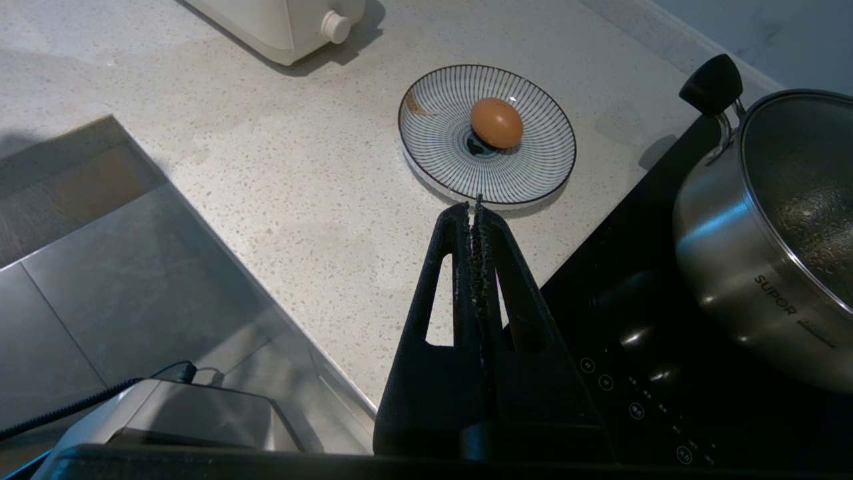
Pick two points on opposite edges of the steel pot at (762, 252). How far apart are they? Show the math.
Physical size ~ 22.3 cm
Edges: (762, 98), (762, 359)
Size in the image = 359 - 98 = 261 px
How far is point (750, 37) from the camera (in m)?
0.535
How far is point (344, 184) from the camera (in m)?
0.409
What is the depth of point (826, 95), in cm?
38.4
